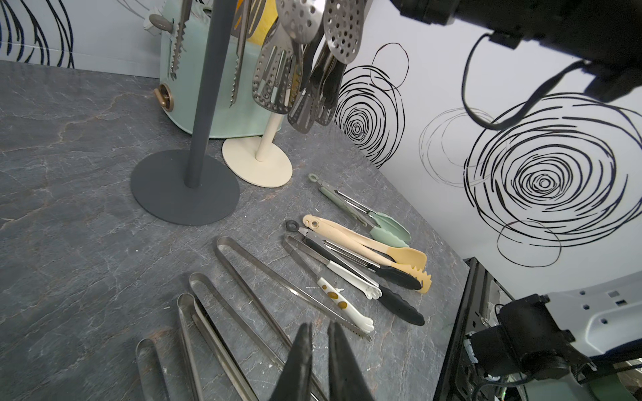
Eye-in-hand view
Operator: What distance separates pixel x=426, y=145 from the camera in cm?
Robot: 65.4 cm or so.
Operator: From the camera's point of view, which is nearer: pixel x=376, y=84 or the cream rack at x=257, y=166?
Robot: It's the cream rack at x=257, y=166.
Operator: Pixel x=330, y=315 closer than 70 cm to the lens? True or false?
Robot: True
Operator: Tell me the distance between the camera and pixel x=405, y=177. I need it in cm.
Robot: 71.3 cm or so.
Operator: Pixel x=189, y=173 is how far from the camera in cm?
Robot: Depth: 31.4 cm.
Operator: what depth is pixel x=109, y=40 at
I need it in cm.
Robot: It's 39.8 cm away.
Operator: how far away is pixel x=416, y=346 from the camera in this shot
I need it in cm.
Robot: I'd estimate 35.8 cm.
